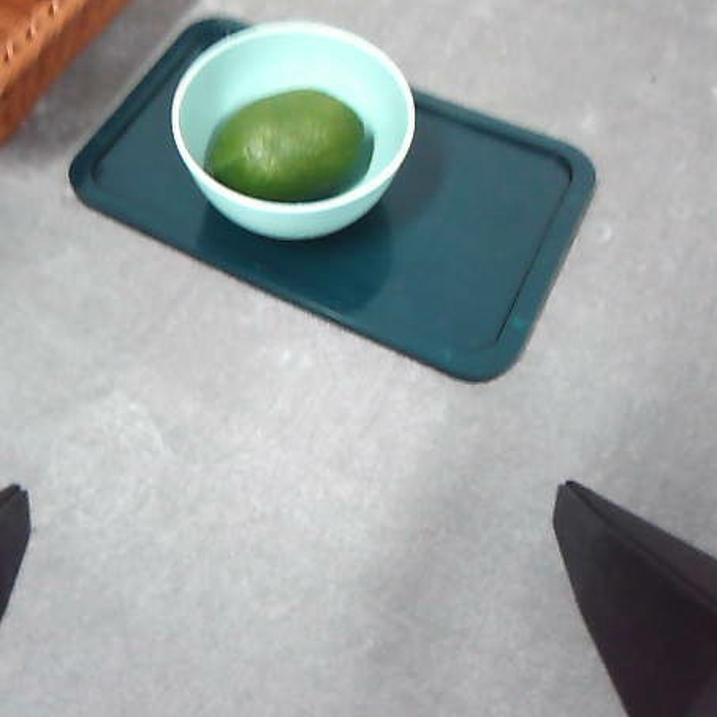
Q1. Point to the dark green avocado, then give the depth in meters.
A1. 287,146, 0.351 meters

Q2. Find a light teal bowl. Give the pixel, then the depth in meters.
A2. 382,91, 0.373 meters

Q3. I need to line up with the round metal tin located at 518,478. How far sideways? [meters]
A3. Round metal tin not found

